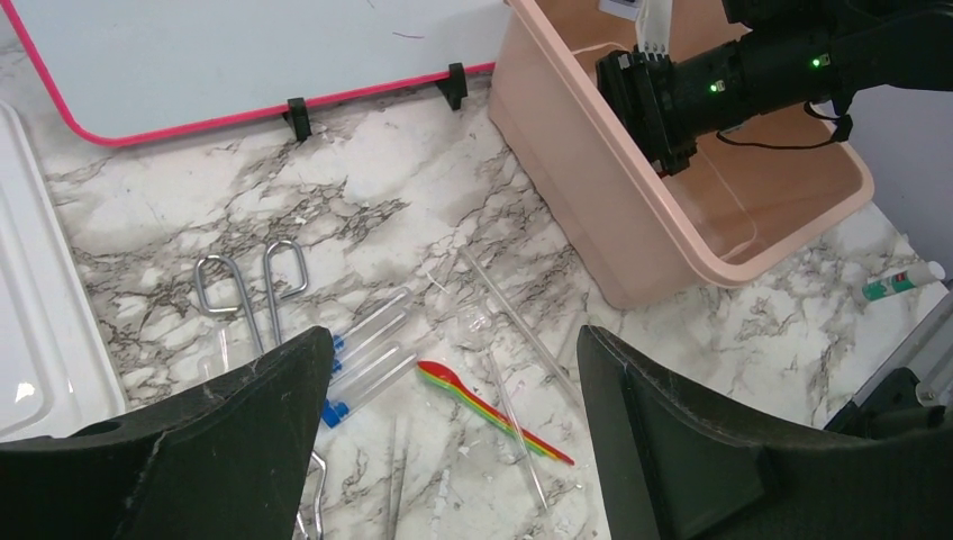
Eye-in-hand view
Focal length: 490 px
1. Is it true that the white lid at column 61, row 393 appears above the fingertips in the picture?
No.
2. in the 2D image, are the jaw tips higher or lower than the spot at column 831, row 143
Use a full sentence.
In the 2D image, the jaw tips appear lower than the spot at column 831, row 143.
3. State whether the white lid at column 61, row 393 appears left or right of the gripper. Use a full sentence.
The white lid at column 61, row 393 lies to the gripper's left.
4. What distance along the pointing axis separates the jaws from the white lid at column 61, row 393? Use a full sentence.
In the pointing direction, the distance still to close between the jaws and the white lid at column 61, row 393 is 5.5 centimeters.
